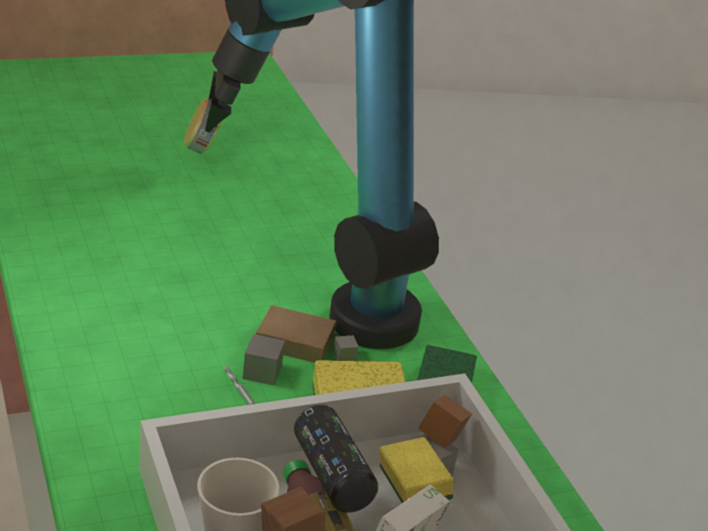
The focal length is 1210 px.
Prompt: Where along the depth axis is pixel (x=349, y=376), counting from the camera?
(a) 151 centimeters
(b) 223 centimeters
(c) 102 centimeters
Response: a

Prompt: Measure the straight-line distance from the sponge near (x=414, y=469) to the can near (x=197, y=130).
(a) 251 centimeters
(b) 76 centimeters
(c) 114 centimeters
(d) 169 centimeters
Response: b

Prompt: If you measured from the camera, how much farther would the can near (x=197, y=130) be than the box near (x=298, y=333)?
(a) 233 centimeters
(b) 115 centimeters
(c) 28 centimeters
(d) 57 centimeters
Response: c

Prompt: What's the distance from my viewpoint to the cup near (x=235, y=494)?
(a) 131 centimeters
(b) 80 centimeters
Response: a

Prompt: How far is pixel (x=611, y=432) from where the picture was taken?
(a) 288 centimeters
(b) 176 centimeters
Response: a

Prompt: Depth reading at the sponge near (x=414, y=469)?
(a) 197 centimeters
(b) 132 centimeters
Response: b

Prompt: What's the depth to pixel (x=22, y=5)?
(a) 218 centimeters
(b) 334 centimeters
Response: a

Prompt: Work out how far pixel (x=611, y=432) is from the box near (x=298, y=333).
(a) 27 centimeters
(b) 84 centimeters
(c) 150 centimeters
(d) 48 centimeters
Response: c

